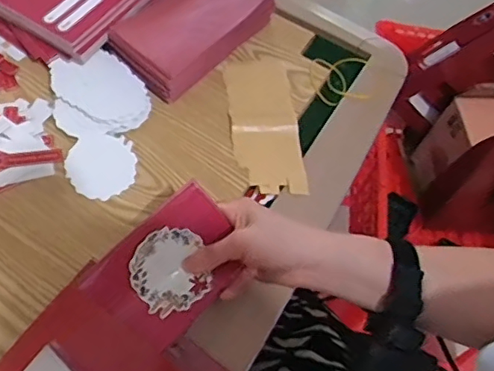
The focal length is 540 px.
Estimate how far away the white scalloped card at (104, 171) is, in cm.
53.4
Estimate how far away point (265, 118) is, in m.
0.564
